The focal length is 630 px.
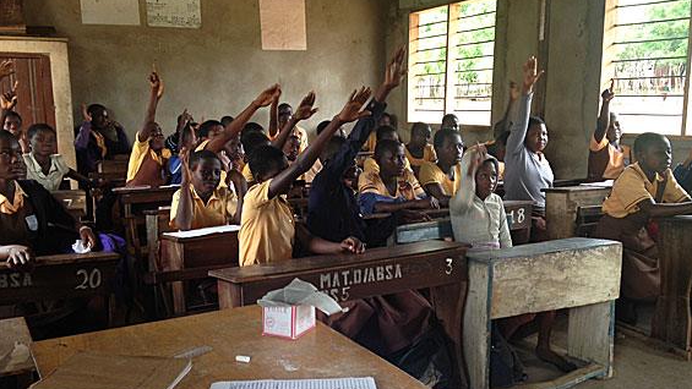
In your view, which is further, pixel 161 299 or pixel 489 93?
pixel 489 93

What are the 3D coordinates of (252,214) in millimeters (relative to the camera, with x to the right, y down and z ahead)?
(-441, 96, 2982)

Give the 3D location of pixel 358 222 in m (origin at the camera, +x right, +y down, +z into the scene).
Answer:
(0.07, 0.15, 3.36)

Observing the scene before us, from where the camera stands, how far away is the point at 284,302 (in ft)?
5.58

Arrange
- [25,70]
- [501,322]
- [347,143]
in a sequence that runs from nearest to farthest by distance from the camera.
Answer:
[347,143] < [501,322] < [25,70]

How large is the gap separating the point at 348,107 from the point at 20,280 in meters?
1.67

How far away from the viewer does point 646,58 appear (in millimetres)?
6537

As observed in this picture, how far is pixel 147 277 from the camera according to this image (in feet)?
10.7

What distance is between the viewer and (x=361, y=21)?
10523 millimetres

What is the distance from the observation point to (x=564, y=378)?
329cm

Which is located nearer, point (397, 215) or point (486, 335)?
point (486, 335)

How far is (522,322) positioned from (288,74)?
7.27 metres

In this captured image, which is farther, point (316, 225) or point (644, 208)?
point (644, 208)

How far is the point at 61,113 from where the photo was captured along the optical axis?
801 centimetres

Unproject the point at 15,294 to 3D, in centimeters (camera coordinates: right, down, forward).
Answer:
(-148, 45, 282)

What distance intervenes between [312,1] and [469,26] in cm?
267

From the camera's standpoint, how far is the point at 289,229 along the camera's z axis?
3.11m

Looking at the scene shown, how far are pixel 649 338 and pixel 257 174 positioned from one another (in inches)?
107

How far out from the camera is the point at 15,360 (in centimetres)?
195

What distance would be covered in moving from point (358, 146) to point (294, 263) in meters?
0.67

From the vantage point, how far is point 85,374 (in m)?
1.37

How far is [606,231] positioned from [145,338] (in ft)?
11.5

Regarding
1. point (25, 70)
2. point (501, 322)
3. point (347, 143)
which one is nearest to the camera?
point (347, 143)
